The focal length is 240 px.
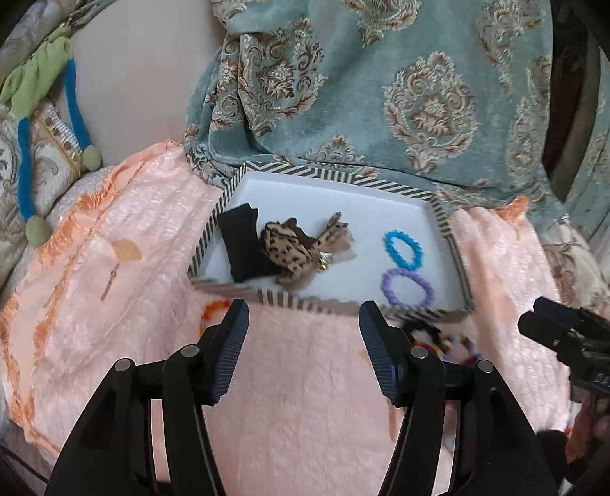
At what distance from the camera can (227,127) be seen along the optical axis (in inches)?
14.67

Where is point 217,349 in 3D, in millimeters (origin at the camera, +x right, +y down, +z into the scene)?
(-31, 36, 77)

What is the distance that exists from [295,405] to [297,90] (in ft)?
1.512

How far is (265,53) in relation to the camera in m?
0.314

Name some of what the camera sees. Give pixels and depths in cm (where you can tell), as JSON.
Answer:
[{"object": "purple bead bracelet", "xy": [408, 288]}, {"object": "blue bead bracelet", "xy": [402, 245]}, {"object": "striped-rim tray", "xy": [337, 179], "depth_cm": 38.0}, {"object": "leopard-print bow", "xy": [302, 249], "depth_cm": 26.0}, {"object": "teal patterned throw", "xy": [384, 83], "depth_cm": 34.8}]

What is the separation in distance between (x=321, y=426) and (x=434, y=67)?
585mm

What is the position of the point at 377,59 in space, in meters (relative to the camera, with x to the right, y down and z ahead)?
(0.134, -0.346, 0.328)

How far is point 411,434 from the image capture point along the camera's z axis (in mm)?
42

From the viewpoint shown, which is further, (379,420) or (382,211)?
(382,211)

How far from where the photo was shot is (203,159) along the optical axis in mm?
390

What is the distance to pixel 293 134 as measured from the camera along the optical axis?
413mm

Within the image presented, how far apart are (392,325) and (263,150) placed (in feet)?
1.216

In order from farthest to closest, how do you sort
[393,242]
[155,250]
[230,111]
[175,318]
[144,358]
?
[230,111] > [393,242] > [155,250] > [175,318] > [144,358]

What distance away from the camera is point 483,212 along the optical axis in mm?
381

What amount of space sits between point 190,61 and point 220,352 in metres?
0.537

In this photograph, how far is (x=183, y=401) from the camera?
0.051m

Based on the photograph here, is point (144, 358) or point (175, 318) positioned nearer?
point (144, 358)

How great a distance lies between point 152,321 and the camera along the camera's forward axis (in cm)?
19.6
